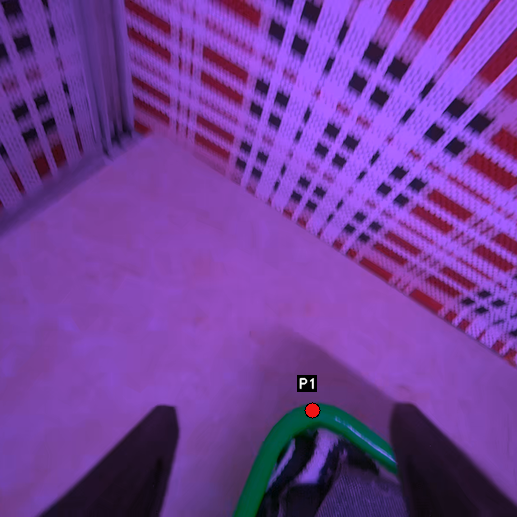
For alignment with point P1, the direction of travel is right.
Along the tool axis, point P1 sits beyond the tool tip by 125 mm.
